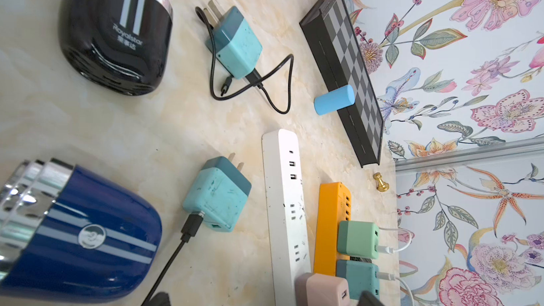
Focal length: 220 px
Input: On a round trip from its current spot to the orange power strip at (335,209) and back, does the gripper's outbound leg head left in the camera view?
[A] yes
[B] no
Output: B
Input: Suppose the frame were flipped horizontally; would the orange power strip at (335,209) then be leftward of the teal charger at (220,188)?
[A] yes
[B] no
Output: A
Input: Cropping away the upper part of the picture bit by bit, which of the orange power strip at (335,209) or the white power strip at (280,143) is the last to remain?
[A] the white power strip
[B] the orange power strip
Output: B
Input: In a depth map where nearer surfaces are rendered brighter, which of the orange power strip at (335,209) or the teal charger would appear brighter?
[A] the orange power strip
[B] the teal charger
Output: B
